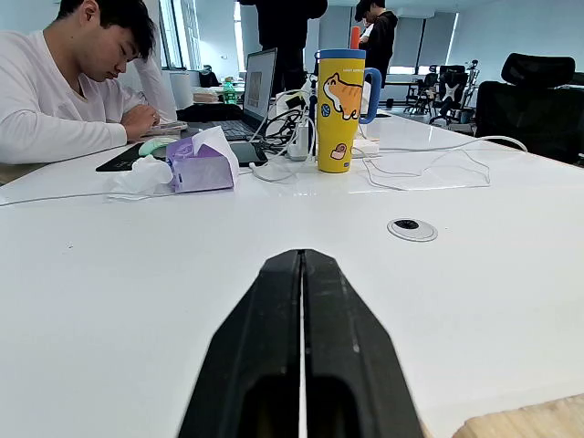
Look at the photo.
distance from the point at x=372, y=84 to the point at x=100, y=319 (millimetres)?
=> 587 mm
Tell me the distance from the camera to the point at x=568, y=194. (Unit: millimetres)
=> 460 mm, roughly.
How far away from the viewer does the point at x=114, y=155 sit (millimetres)?
=> The camera is 672 mm from the point at x=114, y=155.
I'd like to know which is nearer the camera: the point at x=372, y=84 or the point at x=517, y=310.
=> The closer one is the point at x=517, y=310.
Who is nearer to the camera, the point at x=261, y=161 or the point at x=100, y=319?
=> The point at x=100, y=319 is in front.
